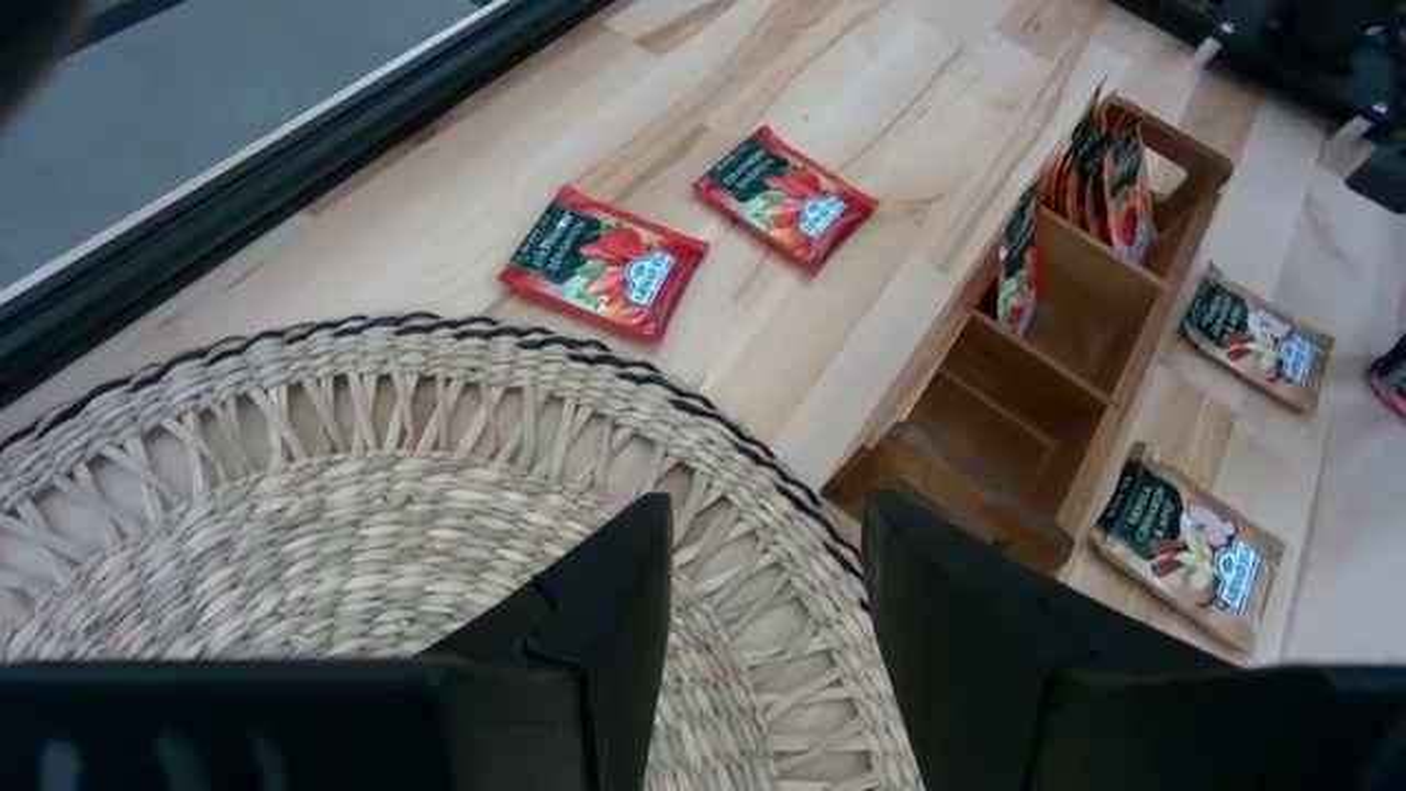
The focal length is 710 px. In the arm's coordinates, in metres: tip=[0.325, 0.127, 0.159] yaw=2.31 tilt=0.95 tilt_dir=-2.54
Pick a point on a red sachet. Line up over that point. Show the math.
Red sachet: pixel (603, 264)
Spot straight below the gripper: (652, 712)
Offset right in the picture ~ -0.032 m
Offset up in the picture ~ 0.181 m
Picture right, in the arm's axes = (cos(yaw), sin(yaw)) = (cos(2.31), sin(2.31)) = (-0.674, 0.739)
Picture up, in the arm's axes = (-sin(yaw), cos(yaw)) = (-0.739, -0.674)
Move = offset right * picture right + offset up * picture up = -0.032 * (-0.674, 0.739) + 0.181 * (-0.739, -0.674) = (-0.112, -0.146) m
New position = tip + move = (0.325, 0.127) + (-0.112, -0.146) = (0.213, -0.019) m
Distance to move = sqrt((-0.112)**2 + (-0.146)**2) = 0.184 m
Lined up to begin with (within 0.02 m)? 0.184 >= 0.02, so no
